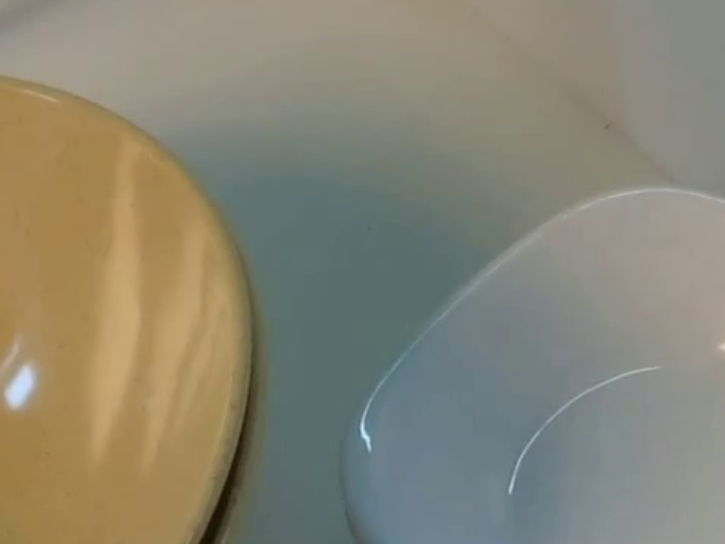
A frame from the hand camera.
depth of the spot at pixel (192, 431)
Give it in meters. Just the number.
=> 0.277
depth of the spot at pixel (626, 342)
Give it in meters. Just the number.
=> 0.335
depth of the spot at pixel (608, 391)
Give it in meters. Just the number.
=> 0.332
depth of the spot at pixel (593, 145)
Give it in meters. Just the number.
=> 0.411
